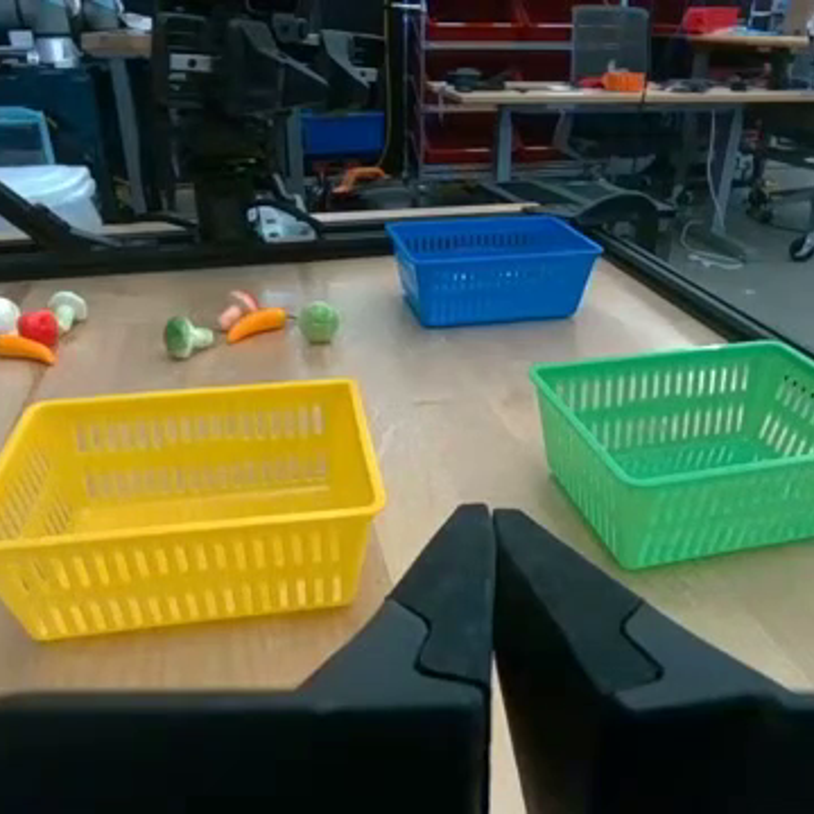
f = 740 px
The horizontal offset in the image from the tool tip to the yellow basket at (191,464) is 0.125 metres to the left.
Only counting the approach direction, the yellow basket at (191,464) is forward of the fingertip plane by 0.231 metres.
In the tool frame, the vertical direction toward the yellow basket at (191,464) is down.
